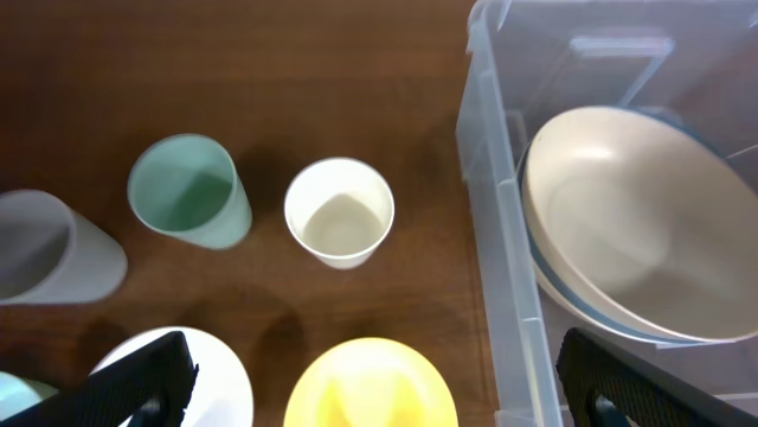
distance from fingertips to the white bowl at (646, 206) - 14.9 inches.
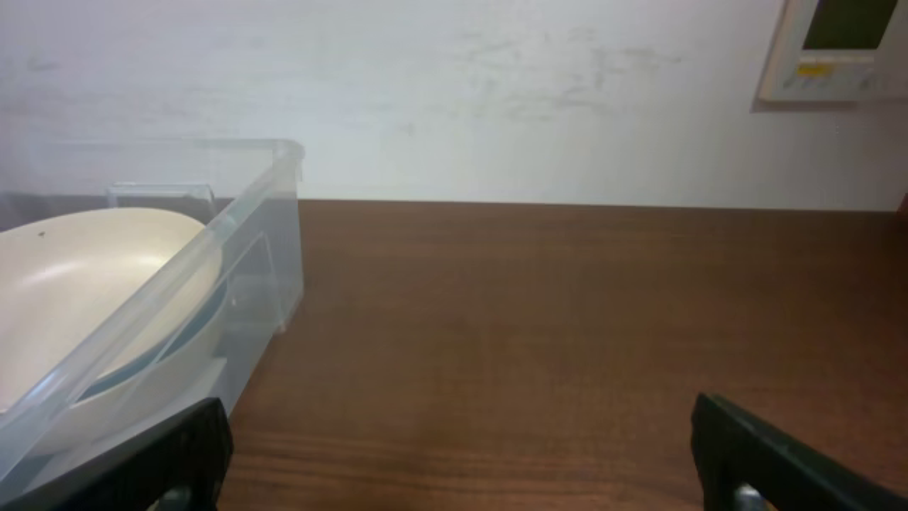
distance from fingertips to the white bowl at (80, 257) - 16.0 inches.
